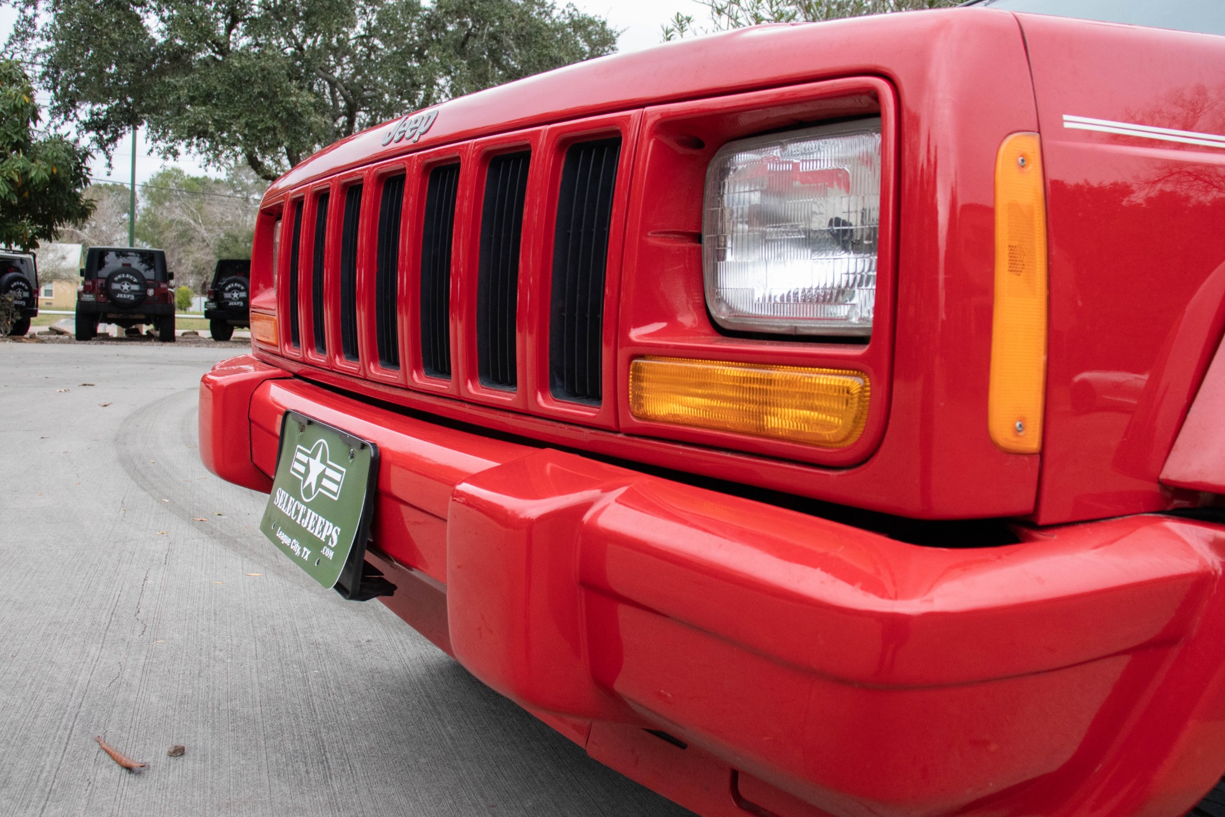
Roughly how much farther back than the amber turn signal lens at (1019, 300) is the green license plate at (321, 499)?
Along the optical axis, the green license plate at (321, 499) is offset behind the amber turn signal lens at (1019, 300) by 0.425 m.
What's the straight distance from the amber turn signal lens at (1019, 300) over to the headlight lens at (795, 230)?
The segment joining the amber turn signal lens at (1019, 300) and the headlight lens at (795, 230) has a length of 0.158 m.
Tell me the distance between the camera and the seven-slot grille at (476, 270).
The depth of the seven-slot grille at (476, 270) is 1.068 m.
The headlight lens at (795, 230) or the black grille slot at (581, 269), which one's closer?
Depth-wise, of the black grille slot at (581, 269) and the headlight lens at (795, 230), the nearer is the headlight lens.
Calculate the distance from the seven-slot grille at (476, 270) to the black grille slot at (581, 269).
Measured point to point, the seven-slot grille at (476, 270) and the black grille slot at (581, 269) are 0.137 m apart.
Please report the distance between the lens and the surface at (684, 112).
The estimated depth of the surface at (684, 112) from the camera is 0.861 m.
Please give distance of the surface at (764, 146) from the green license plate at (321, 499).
Between the surface at (764, 146) and the green license plate at (321, 499), the distance is 0.554 m.
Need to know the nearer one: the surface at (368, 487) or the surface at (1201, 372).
Comparing the surface at (368, 487) and the surface at (1201, 372), the smaller distance from the camera belongs to the surface at (1201, 372).
